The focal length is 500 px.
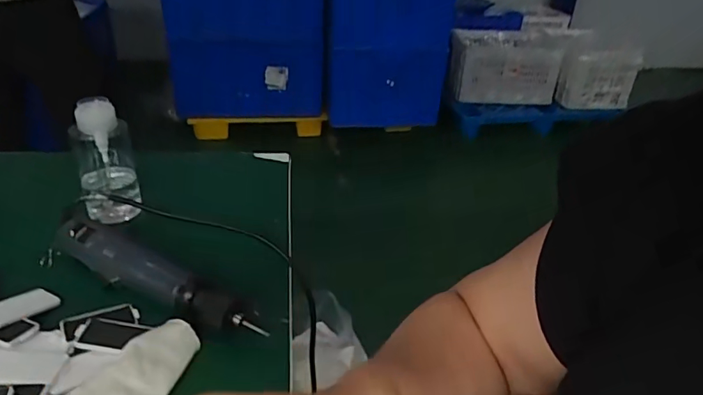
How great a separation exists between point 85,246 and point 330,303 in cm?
59.8

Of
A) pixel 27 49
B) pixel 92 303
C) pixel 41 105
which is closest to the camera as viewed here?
pixel 92 303

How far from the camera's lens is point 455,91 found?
2573 millimetres

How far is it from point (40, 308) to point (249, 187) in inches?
14.22

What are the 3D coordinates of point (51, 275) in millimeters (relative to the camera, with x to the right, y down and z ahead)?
(-310, 80, 517)

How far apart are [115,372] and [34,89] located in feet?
4.306

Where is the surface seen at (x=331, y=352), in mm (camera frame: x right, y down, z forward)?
(-35, 272, 878)

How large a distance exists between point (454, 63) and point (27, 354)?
2576 millimetres

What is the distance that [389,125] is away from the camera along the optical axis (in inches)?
100.89

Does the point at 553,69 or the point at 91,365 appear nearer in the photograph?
the point at 91,365

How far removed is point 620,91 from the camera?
2.571 m

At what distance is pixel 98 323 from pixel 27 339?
0.056 m

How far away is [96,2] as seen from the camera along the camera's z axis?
7.225ft

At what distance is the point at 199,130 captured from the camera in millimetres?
2239

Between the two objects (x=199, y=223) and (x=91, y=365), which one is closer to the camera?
(x=91, y=365)

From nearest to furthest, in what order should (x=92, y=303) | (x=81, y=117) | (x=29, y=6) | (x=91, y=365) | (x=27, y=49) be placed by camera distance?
(x=91, y=365)
(x=92, y=303)
(x=81, y=117)
(x=29, y=6)
(x=27, y=49)

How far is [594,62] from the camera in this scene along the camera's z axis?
8.471 ft

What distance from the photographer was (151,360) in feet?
1.352

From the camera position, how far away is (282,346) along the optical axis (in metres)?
0.468

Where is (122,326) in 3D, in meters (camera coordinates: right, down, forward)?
(-0.208, 0.117, 0.454)

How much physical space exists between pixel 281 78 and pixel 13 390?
1908 mm

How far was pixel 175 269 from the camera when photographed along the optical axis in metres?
0.482
